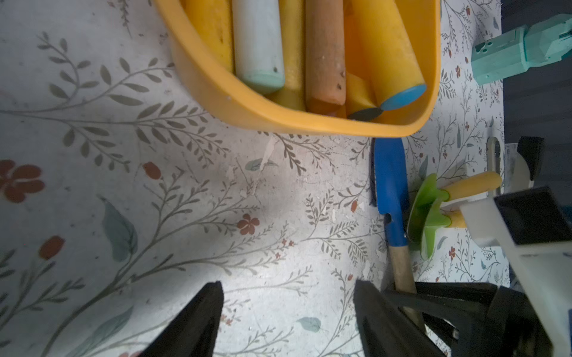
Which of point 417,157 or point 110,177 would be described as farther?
point 417,157

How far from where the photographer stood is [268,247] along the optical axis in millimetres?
138

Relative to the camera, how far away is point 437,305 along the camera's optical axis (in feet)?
0.560

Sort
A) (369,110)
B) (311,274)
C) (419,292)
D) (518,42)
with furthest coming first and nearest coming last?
(518,42) → (419,292) → (311,274) → (369,110)

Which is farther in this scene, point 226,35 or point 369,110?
point 369,110

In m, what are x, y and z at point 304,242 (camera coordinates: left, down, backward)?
(-0.015, 0.046, -0.153)

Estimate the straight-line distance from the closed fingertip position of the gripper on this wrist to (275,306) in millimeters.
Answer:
57

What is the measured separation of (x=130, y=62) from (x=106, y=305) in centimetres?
11.2

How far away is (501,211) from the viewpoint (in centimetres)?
14.6

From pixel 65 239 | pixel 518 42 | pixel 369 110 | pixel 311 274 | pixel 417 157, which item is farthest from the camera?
pixel 518 42

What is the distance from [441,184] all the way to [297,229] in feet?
0.762

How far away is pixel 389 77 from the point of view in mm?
114

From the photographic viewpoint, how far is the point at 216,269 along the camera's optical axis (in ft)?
0.396

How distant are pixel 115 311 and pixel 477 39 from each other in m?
0.537

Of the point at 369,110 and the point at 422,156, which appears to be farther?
the point at 422,156

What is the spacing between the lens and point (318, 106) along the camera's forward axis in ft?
0.369

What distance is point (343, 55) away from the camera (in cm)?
11.2

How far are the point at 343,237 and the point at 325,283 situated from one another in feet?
0.126

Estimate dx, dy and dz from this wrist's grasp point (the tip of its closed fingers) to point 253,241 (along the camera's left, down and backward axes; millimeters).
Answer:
(21, -11, -38)

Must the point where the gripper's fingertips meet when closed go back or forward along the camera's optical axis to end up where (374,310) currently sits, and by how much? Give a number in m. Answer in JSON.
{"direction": "back", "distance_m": 0.021}

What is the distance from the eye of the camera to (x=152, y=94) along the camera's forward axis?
10.5cm

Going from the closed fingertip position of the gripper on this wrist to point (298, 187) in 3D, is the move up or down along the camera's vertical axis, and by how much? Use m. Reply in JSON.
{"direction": "up", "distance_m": 0.044}

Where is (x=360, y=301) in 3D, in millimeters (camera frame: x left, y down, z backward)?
(-34, 51, -88)

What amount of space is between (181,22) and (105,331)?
0.424 feet

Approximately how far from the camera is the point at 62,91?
8.8 centimetres

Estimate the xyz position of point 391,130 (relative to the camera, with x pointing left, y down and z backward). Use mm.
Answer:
(-55, -23, -103)

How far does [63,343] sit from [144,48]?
0.135 meters
